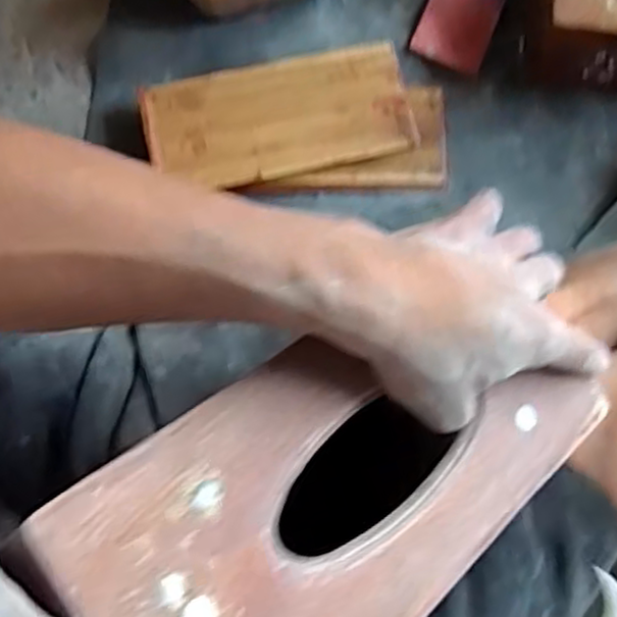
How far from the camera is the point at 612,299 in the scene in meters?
0.528

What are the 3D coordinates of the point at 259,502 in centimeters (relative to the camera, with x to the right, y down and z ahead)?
(-1.8, 7.3, 28.4)

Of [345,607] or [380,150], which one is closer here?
[345,607]

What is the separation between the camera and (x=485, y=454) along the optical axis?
0.338 meters

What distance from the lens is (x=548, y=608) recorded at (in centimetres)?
38.9

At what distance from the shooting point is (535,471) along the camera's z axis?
348mm

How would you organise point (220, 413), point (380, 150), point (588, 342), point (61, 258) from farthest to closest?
point (380, 150) > point (588, 342) > point (220, 413) > point (61, 258)

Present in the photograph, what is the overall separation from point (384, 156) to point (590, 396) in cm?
39.5

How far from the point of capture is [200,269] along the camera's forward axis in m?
0.266

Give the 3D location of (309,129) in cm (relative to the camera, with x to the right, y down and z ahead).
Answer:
(0.2, -17.3, 71.9)

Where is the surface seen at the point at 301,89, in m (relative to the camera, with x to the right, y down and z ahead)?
(-0.006, -0.213, 0.724)

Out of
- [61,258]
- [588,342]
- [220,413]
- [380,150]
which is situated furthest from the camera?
[380,150]

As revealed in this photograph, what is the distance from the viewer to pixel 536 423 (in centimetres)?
35.7

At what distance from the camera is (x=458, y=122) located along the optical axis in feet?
2.410

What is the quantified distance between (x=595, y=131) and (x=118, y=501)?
25.11 inches

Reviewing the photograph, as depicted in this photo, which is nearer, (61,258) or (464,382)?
(61,258)

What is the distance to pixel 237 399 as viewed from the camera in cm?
29.6

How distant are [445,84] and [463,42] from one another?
0.048 meters

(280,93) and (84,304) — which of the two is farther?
(280,93)

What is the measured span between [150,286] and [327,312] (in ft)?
0.212

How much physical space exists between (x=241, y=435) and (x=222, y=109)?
499mm

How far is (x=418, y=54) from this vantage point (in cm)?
74.2

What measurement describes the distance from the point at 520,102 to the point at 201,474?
587 mm
